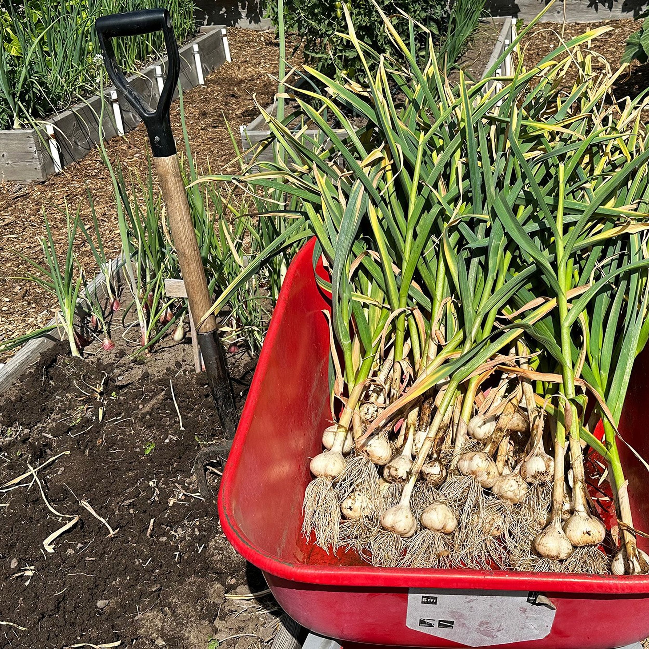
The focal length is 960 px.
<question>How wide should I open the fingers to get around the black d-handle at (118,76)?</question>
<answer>A grasp on the black d-handle at (118,76) requires a jaw opening of about 11 cm.</answer>
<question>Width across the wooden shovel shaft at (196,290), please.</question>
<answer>The wooden shovel shaft at (196,290) is approximately 3 cm in width.</answer>
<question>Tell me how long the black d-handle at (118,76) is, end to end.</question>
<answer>In real life, the black d-handle at (118,76) is about 24 cm long.</answer>
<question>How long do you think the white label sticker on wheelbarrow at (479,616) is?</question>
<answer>The longest visible dimension of the white label sticker on wheelbarrow at (479,616) is 19 cm.</answer>
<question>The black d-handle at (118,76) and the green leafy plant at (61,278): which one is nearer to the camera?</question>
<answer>Checking the black d-handle at (118,76) against the green leafy plant at (61,278), the one with less depth is the black d-handle.</answer>
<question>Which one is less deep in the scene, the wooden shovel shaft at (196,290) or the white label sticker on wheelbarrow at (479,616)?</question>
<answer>Between the white label sticker on wheelbarrow at (479,616) and the wooden shovel shaft at (196,290), the nearer to the camera turns out to be the white label sticker on wheelbarrow.</answer>
